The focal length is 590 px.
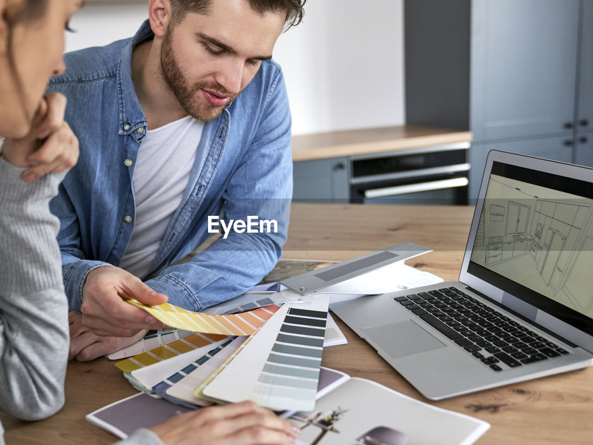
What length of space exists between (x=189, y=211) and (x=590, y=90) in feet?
9.14

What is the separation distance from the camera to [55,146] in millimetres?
747

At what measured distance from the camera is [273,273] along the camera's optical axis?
51.6 inches

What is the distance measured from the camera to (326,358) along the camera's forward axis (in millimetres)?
879

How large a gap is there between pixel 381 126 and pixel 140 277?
2.40 meters

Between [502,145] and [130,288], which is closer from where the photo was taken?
[130,288]

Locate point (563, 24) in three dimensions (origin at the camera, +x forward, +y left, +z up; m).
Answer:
(3.22, -1.45, 1.08)

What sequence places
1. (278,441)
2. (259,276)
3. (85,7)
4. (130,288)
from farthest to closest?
(85,7), (259,276), (130,288), (278,441)

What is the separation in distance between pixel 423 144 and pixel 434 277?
6.45 ft

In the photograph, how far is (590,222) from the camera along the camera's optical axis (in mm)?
831

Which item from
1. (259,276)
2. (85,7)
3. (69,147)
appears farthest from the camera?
(85,7)

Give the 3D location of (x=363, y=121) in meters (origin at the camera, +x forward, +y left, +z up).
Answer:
(3.54, -0.40, 0.60)

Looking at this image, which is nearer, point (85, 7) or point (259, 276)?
point (259, 276)

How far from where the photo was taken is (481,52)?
310 cm

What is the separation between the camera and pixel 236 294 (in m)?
1.16

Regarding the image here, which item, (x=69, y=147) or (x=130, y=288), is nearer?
(x=69, y=147)

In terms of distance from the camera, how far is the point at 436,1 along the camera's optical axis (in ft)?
10.6

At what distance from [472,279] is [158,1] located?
951 millimetres

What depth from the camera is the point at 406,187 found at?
307 cm

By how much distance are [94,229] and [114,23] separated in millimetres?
1957

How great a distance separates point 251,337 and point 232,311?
168mm

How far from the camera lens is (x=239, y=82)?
1.35 meters

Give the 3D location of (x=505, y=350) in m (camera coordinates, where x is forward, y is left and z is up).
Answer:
(0.84, -0.30, -0.18)
